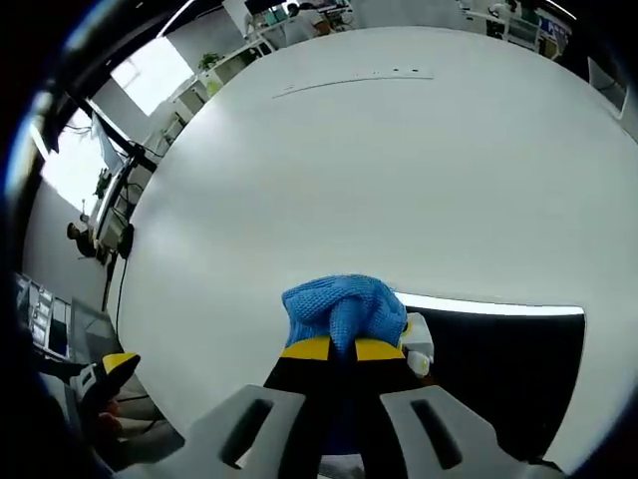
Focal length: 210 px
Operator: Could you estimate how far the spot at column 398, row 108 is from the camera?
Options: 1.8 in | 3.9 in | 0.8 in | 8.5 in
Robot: 8.5 in
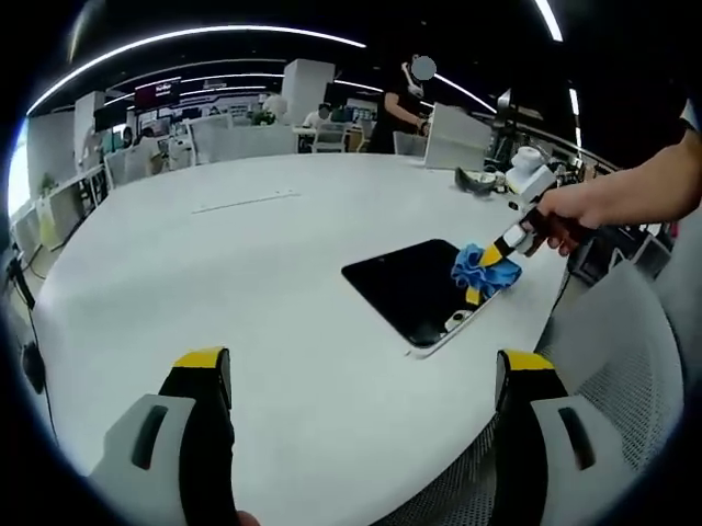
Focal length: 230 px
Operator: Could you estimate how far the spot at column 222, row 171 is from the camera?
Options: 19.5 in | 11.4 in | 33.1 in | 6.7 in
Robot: 33.1 in
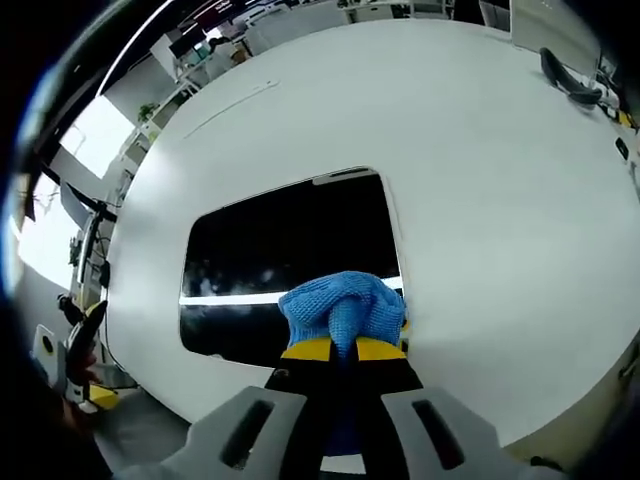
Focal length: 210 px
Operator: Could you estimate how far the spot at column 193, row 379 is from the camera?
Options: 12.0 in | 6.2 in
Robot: 6.2 in
